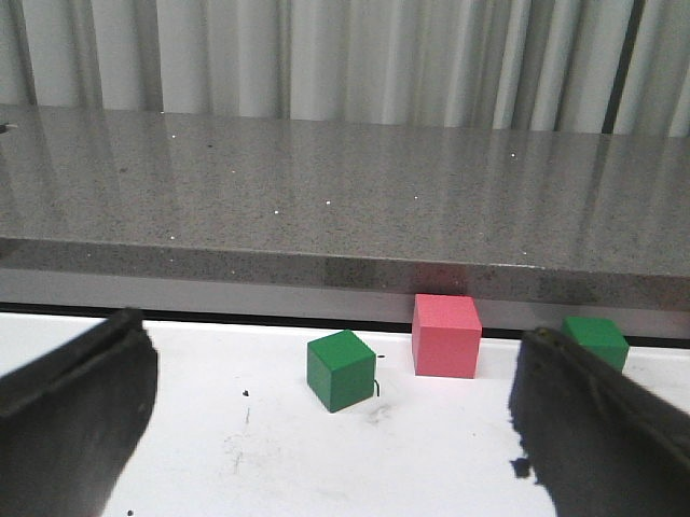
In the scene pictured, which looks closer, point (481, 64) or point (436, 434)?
point (436, 434)

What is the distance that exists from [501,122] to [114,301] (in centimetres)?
81.5

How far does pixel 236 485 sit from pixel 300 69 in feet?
2.729

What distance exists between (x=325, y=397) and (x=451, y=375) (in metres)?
0.133

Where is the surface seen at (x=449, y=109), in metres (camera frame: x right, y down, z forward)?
(0.210, -0.256, 1.080)

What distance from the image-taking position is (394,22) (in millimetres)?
1005

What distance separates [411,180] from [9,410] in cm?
74.4

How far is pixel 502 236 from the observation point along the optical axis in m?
0.623

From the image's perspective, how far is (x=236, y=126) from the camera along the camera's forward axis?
1039mm

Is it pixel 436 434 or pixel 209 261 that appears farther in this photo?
pixel 209 261

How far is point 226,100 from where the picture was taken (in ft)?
3.652

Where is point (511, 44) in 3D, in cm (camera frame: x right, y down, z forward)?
(31.9, -36.6, 102.4)

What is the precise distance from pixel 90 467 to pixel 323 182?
0.692 meters

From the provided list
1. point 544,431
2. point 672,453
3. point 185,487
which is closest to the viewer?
point 672,453

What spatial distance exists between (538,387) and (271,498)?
366mm

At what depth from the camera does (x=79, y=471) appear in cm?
8.0

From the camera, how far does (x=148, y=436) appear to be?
0.452 m

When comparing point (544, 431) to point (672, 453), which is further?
point (544, 431)

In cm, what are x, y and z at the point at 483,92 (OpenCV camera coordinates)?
(28.2, -29.2, 108.8)

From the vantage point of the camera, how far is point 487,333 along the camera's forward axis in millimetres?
599

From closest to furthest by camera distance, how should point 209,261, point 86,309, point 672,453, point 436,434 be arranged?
point 672,453, point 436,434, point 209,261, point 86,309

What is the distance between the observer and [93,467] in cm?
8.3

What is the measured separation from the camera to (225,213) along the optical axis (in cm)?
65.5
